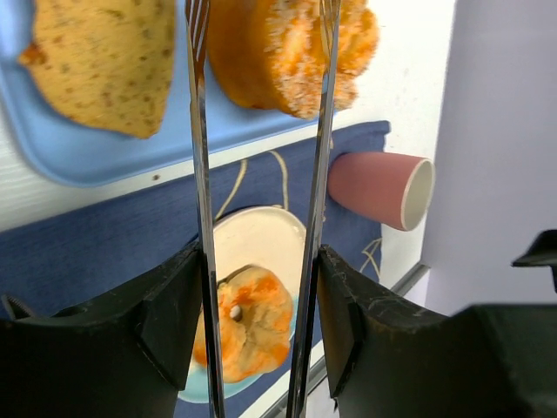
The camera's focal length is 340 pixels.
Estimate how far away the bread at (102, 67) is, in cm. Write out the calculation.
Actual size ~ 7.9 cm
Opposite edges: (24, 66), (172, 69)
Size in pixels = sqrt((172 - 24)**2 + (69 - 66)**2) = 148 px
Depth = focal length * actual size / size in pixels = 340 * 7.9 / 148 = 18.1 cm
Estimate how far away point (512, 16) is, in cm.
56.2
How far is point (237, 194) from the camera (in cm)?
30.6
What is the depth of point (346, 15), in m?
0.24
